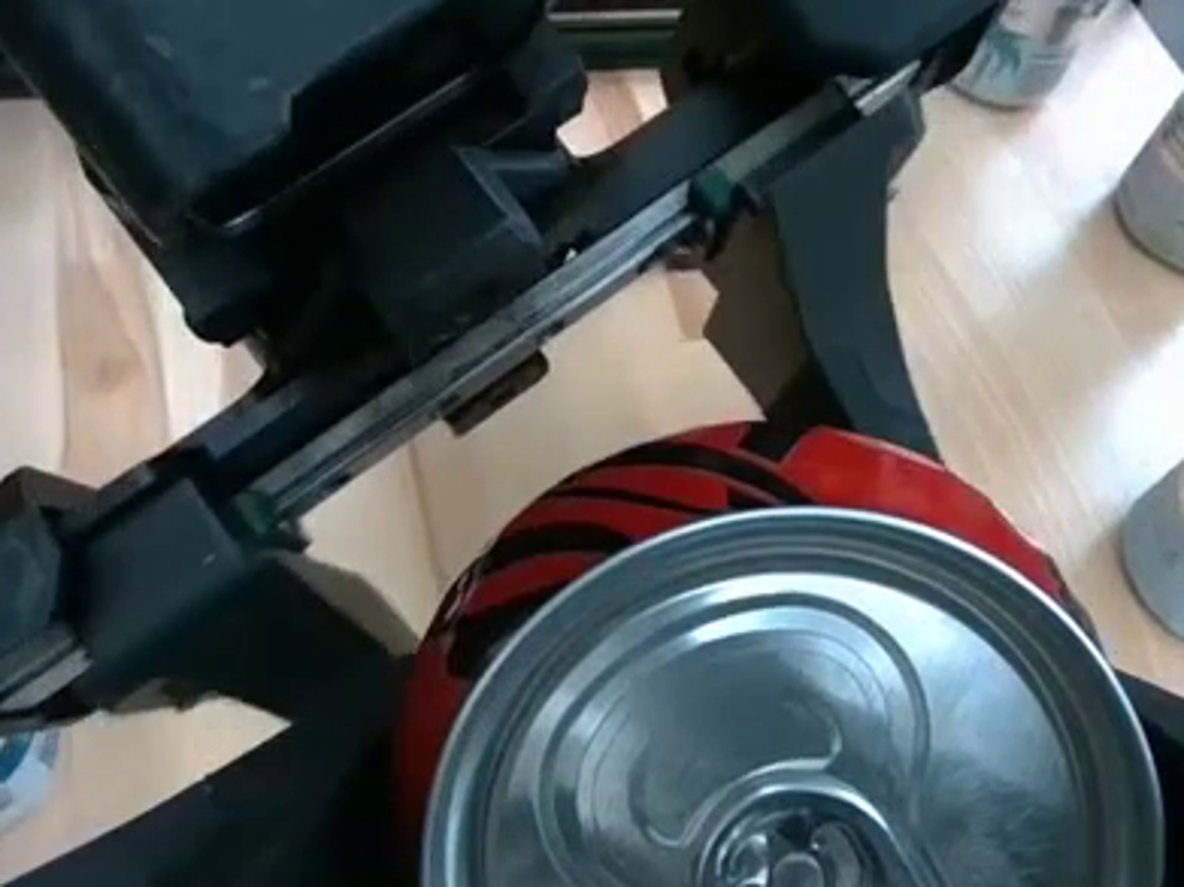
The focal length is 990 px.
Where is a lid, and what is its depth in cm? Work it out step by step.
Position in the image: (794, 843)
Endpoints: (433, 801), (1154, 796)
Size in pixels = √((1154 − 433)² + (801 − 796)²) = 721 px
Physical size ≈ 5.5 cm
Distance from the camera = focal length × physical size ÷ size in pixels = 990 × 5.5 ÷ 721 = 7.6 cm
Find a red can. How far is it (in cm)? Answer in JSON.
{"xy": [734, 467], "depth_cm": 8.6}
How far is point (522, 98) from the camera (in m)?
0.124
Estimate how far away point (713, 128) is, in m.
0.149
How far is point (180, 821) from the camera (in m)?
0.068
